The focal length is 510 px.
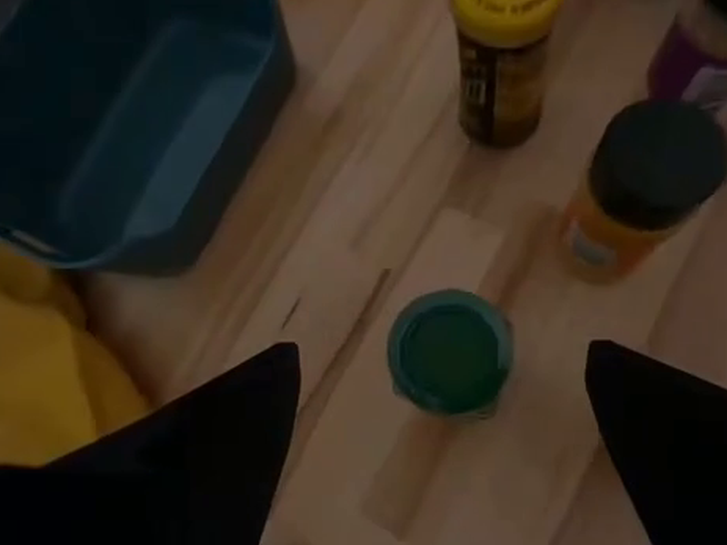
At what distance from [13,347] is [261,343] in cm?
13.7

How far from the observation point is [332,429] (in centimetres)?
29.1

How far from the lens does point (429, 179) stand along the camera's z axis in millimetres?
314

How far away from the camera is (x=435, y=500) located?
0.269 meters

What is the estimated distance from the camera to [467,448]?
27.2 centimetres

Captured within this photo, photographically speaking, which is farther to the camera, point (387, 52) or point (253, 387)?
point (387, 52)

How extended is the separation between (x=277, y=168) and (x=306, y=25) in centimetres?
10.9

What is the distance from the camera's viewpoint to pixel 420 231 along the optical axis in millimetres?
308

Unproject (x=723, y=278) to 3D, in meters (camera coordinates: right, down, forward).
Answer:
(0.196, 0.003, 0.261)

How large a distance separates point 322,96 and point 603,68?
181 millimetres

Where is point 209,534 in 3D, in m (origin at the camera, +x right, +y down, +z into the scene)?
(-0.020, 0.035, 0.068)

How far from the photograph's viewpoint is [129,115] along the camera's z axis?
1.224ft

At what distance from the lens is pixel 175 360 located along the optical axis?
0.324m

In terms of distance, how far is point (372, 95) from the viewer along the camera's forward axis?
0.337 meters

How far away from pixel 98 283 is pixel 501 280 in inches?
10.38

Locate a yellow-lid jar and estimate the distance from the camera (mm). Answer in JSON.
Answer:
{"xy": [501, 55], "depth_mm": 222}

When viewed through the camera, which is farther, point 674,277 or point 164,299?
point 164,299
